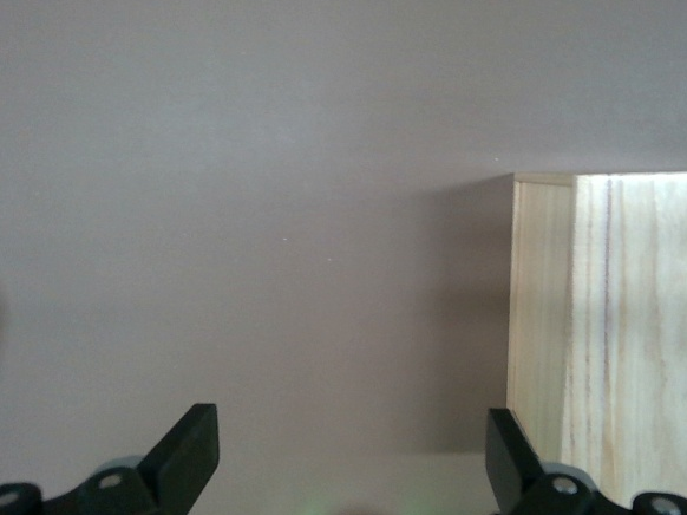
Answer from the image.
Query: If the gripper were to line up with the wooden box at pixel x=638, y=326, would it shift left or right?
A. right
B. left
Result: A
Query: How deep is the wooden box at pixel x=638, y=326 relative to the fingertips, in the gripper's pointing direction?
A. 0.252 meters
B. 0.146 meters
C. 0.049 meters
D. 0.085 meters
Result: A
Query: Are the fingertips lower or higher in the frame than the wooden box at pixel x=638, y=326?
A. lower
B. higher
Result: A
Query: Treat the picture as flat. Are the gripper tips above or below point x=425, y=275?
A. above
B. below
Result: B
